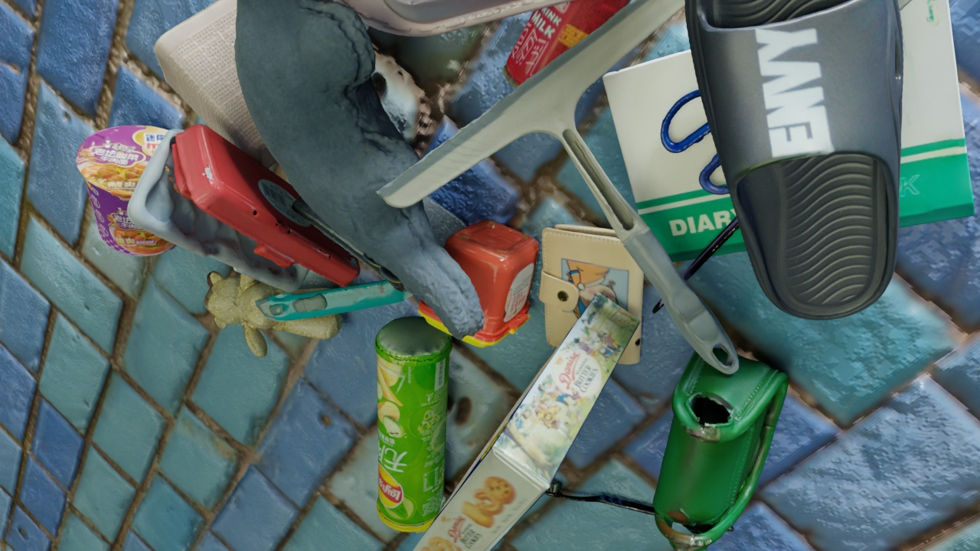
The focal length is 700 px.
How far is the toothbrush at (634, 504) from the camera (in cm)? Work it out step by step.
Opposite edges: (546, 490), (703, 529)
Physical size across the view: about 14.8 cm
Size in the image = sqrt((703 - 546)^2 + (529 - 490)^2) = 162 px
Depth = focal length * physical size / size in the image = 700 * 14.8 / 162 = 64.0 cm
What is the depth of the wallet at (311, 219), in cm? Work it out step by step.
Opposite edges: (291, 203), (405, 289)
Physical size across the view: about 11.9 cm
Size in the image = sqrt((405 - 291)^2 + (289 - 203)^2) = 143 px
Depth = focal length * physical size / size in the image = 700 * 11.9 / 143 = 58.3 cm
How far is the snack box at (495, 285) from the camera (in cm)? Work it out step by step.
Opposite edges: (514, 229), (464, 341)
Physical size across the view: about 10.0 cm
Size in the image = sqrt((514 - 464)^2 + (341 - 229)^2) = 123 px
Depth = focal length * physical size / size in the image = 700 * 10.0 / 123 = 56.9 cm
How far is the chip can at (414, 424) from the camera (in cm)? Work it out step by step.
Opposite edges: (414, 317), (414, 532)
Physical size across the view: about 21.0 cm
Size in the image = 532 - 317 = 215 px
Depth = focal length * physical size / size in the image = 700 * 21.0 / 215 = 68.4 cm
